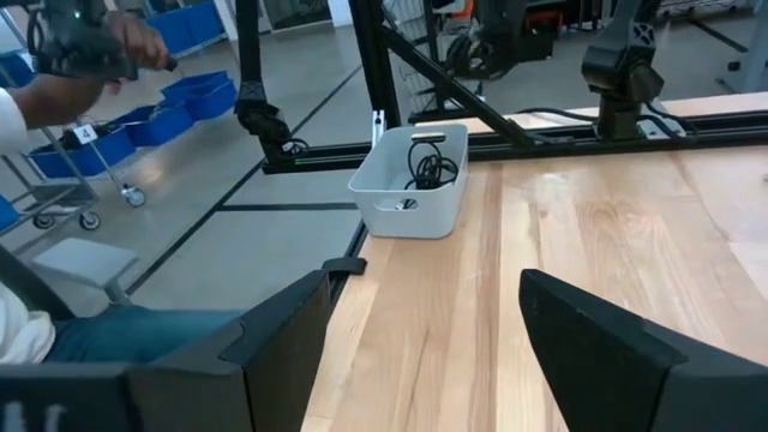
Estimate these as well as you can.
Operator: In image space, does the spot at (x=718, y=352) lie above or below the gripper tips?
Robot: below
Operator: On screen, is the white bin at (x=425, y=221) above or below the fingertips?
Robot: above
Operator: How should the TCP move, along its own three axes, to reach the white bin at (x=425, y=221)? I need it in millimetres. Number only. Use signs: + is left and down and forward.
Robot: (-41, 124, 368)
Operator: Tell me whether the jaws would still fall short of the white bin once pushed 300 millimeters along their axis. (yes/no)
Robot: yes
